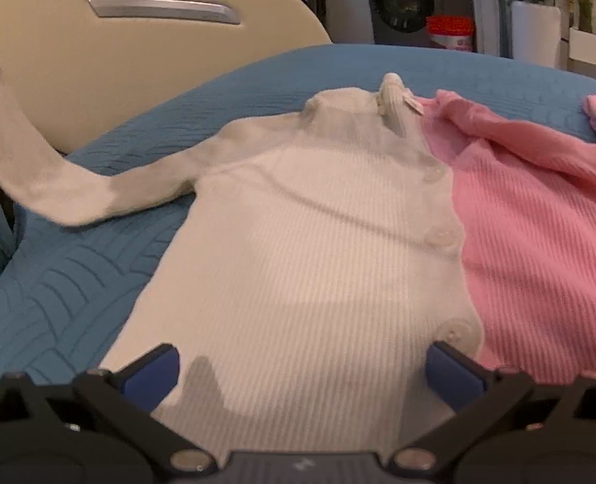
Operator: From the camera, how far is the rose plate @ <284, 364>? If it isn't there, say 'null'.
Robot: null
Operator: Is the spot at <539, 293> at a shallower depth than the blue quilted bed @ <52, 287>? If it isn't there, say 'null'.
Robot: yes
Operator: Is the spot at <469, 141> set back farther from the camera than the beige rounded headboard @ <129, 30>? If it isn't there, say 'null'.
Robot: no
